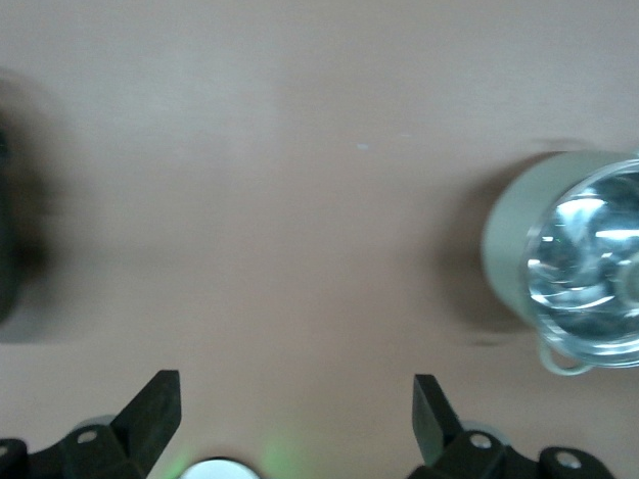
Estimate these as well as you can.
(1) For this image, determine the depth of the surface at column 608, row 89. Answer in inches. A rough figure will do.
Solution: 20 inches
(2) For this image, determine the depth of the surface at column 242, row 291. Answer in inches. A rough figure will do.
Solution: 24 inches
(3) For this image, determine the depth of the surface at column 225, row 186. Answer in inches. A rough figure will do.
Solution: 22 inches
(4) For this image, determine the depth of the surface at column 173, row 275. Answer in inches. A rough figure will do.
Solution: 24 inches
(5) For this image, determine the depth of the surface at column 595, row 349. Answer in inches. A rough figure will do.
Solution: 19 inches
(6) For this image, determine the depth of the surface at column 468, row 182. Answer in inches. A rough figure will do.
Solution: 22 inches
